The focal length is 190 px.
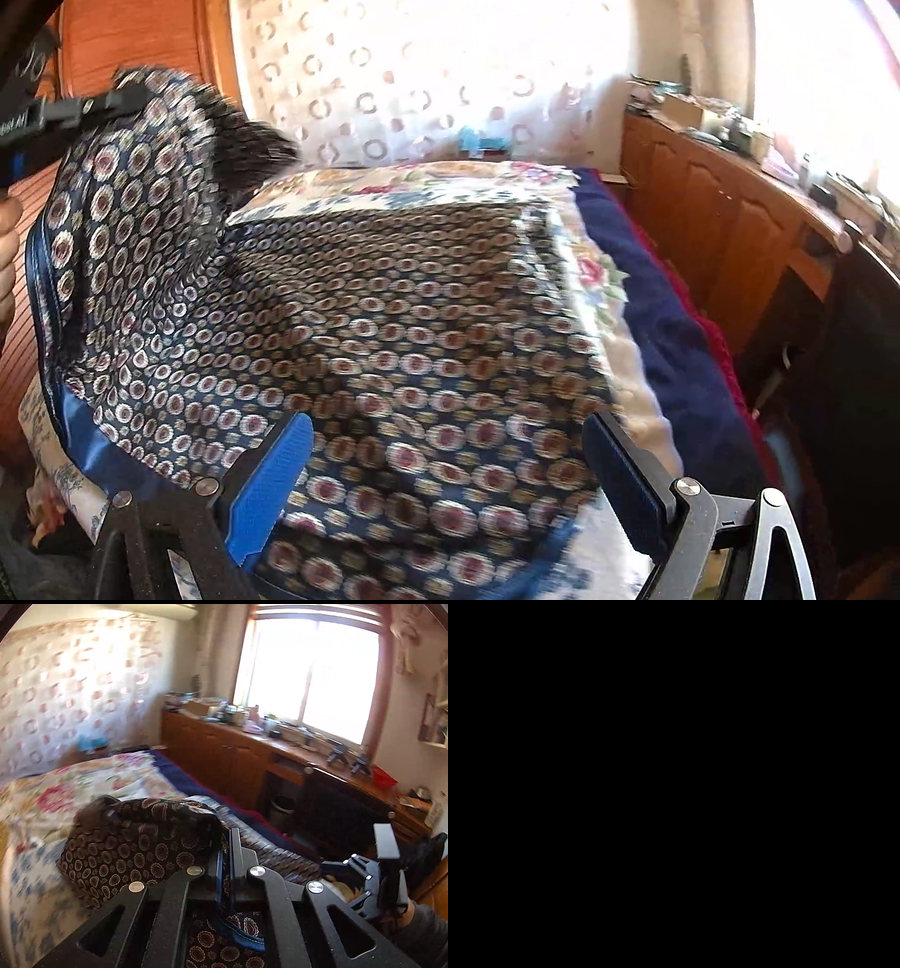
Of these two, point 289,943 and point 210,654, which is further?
point 210,654

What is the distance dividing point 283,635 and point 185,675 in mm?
1237

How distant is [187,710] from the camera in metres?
1.78

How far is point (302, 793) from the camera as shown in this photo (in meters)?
0.77

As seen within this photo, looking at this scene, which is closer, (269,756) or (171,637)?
(269,756)

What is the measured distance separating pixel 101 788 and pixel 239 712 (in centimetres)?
133.1

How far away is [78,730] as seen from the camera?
1373 mm

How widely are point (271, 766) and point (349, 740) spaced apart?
0.73m

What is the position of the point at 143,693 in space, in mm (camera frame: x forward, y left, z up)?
(1711, 869, 998)

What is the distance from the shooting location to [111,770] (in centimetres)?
104.6

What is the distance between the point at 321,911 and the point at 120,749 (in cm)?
213.8

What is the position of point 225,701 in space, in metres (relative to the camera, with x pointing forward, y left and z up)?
(1.827, -0.018, 0.895)

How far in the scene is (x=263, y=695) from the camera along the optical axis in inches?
65.24

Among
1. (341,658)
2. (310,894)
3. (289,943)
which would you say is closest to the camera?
(289,943)

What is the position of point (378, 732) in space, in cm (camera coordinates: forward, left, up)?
(102.0, -117.3, 41.5)

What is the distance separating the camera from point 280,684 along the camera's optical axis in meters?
1.50

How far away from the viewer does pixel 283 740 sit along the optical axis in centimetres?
145.6

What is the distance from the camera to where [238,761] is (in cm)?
146.1

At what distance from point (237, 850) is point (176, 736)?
197.5 cm

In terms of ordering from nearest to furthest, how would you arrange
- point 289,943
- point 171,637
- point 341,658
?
point 289,943 < point 341,658 < point 171,637

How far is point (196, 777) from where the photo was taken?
1.86m

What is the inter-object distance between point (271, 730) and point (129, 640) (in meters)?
1.69

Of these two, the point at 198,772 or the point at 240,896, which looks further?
the point at 198,772
